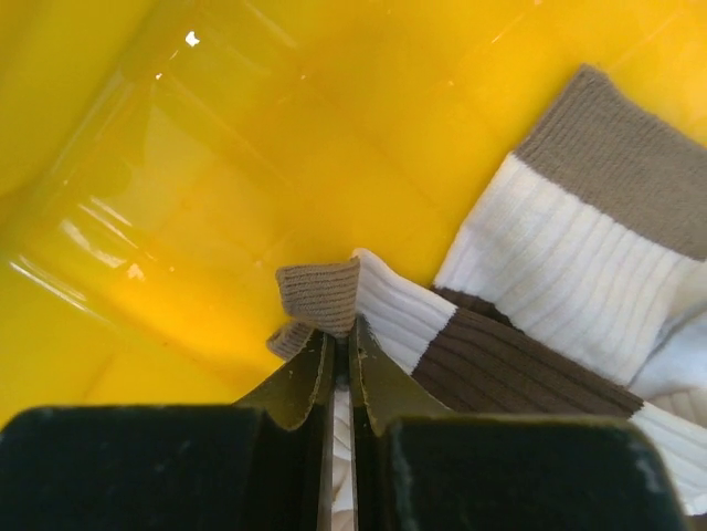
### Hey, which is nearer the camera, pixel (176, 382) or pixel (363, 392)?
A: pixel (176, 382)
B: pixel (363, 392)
B

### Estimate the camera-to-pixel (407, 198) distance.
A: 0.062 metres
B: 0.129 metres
B

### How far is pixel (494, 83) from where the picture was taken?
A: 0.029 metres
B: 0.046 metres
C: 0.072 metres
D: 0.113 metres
D

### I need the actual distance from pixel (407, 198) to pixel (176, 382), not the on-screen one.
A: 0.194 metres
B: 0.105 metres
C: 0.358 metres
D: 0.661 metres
B

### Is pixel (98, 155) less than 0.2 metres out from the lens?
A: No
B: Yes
B

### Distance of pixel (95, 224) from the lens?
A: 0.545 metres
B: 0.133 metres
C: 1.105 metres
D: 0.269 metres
B

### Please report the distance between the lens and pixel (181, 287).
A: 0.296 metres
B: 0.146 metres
B

